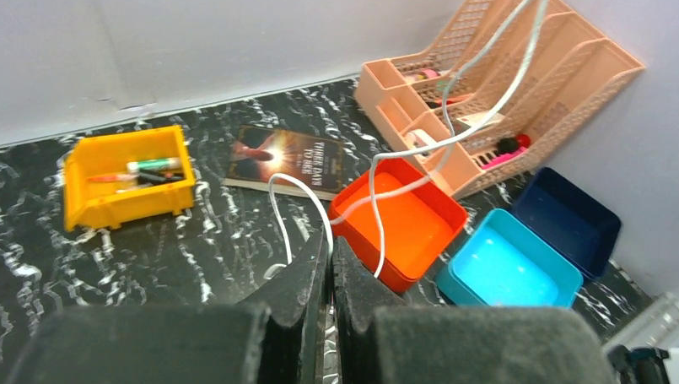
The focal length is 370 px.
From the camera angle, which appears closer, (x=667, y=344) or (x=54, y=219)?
(x=54, y=219)

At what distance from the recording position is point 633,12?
617mm

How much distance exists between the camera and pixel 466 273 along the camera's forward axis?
0.64 metres

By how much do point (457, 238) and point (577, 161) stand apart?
336mm

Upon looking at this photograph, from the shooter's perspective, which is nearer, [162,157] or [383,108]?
[162,157]

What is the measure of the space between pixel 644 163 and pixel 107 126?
3.216 ft

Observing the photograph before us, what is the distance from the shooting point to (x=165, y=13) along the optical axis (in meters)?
0.57

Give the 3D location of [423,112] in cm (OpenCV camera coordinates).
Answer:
(16.5, -15.5, 71.9)

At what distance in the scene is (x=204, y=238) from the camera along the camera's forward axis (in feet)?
1.87

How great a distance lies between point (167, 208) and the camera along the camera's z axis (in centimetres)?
56.1

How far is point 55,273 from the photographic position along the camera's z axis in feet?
1.61

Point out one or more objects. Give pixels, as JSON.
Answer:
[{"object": "white cable", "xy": [379, 232]}]

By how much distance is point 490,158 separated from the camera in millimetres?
823

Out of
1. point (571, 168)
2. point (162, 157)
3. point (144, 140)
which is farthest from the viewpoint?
point (571, 168)

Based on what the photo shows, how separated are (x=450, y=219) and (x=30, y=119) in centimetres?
74.2

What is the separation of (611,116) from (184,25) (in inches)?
31.09

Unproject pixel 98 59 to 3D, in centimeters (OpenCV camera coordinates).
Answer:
(-38.7, -21.3, 57.5)

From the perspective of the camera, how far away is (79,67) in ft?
1.87
